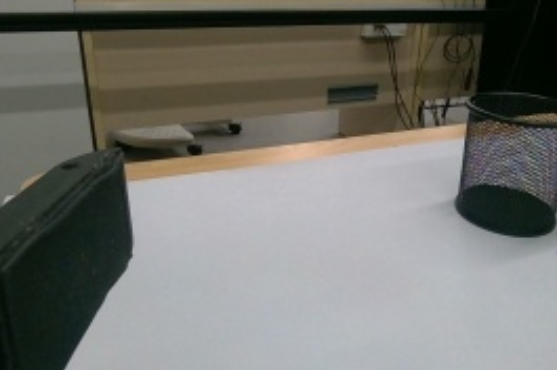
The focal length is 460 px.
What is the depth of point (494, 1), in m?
1.507
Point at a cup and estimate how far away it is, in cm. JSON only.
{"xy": [516, 162], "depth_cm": 34.9}
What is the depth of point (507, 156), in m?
0.350
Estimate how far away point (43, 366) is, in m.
0.063
